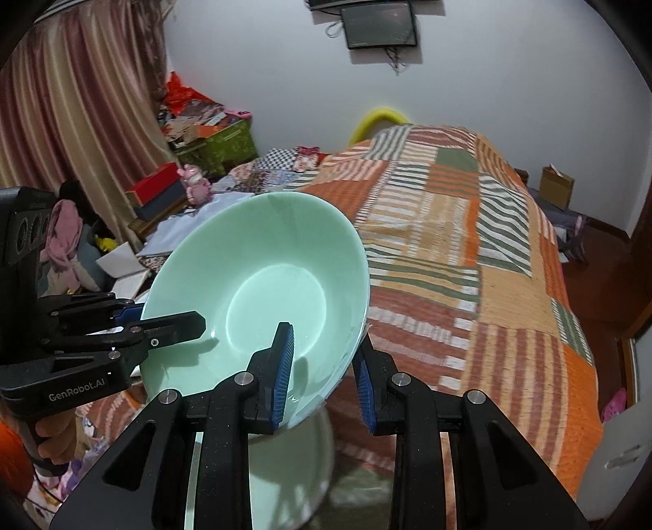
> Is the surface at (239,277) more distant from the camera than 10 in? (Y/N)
N.
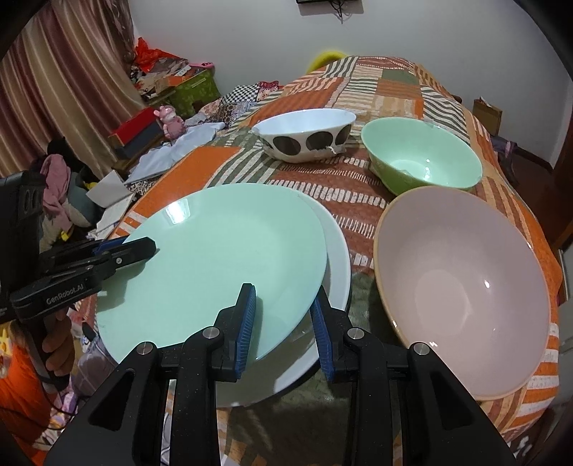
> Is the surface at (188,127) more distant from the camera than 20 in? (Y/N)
Y.
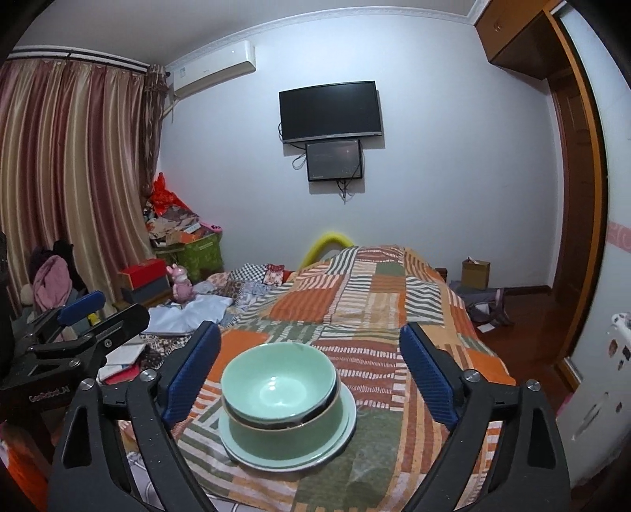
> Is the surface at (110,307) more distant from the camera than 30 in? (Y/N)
Y.
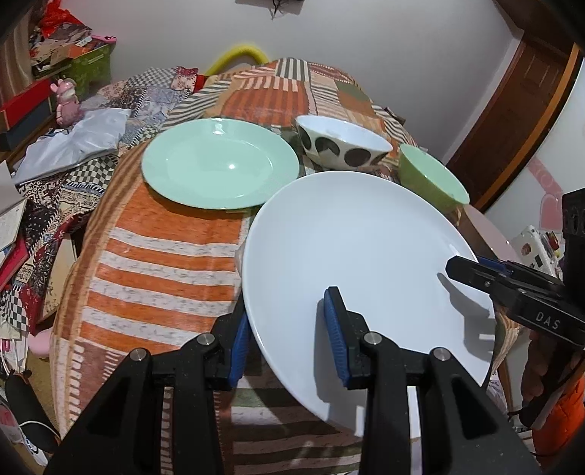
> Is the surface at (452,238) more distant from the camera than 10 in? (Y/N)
N.
